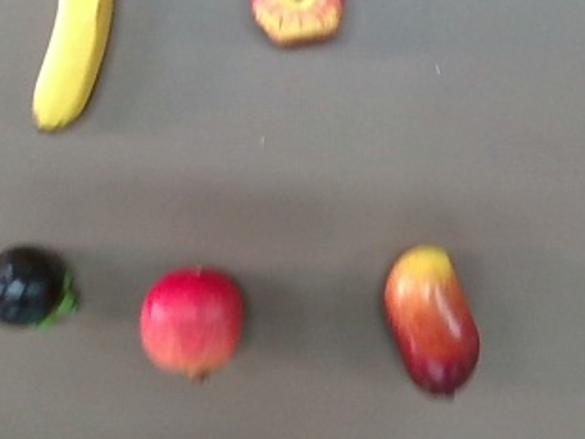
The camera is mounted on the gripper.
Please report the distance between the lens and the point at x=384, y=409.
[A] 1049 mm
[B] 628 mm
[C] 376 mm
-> B
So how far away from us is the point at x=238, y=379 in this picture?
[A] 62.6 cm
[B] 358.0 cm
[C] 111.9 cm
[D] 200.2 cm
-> A
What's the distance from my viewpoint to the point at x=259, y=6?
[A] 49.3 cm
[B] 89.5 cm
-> A
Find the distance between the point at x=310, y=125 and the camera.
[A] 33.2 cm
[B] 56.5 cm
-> B
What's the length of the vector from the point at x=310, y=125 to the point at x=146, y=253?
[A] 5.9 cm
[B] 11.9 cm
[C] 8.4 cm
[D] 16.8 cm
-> D
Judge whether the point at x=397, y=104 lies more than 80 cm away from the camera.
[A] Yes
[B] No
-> B
